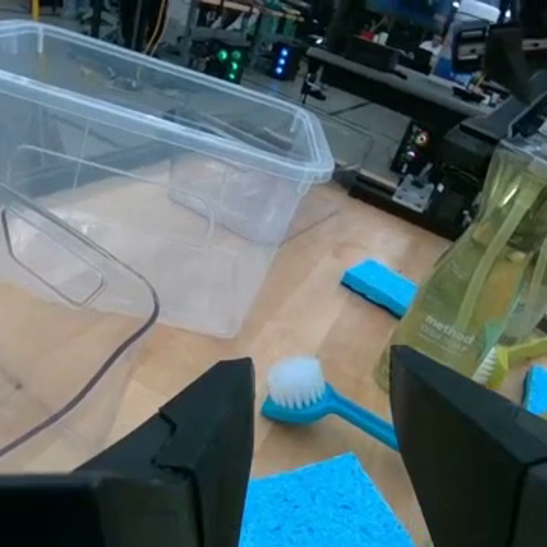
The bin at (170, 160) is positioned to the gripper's left.
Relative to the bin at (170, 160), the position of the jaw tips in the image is lower.
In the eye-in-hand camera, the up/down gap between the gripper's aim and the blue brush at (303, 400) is 12 cm down.
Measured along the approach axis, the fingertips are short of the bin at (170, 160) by 20 cm.
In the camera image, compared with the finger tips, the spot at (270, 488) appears lower.
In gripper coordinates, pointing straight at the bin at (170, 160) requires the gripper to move up.
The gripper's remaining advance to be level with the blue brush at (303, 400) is 16 cm.
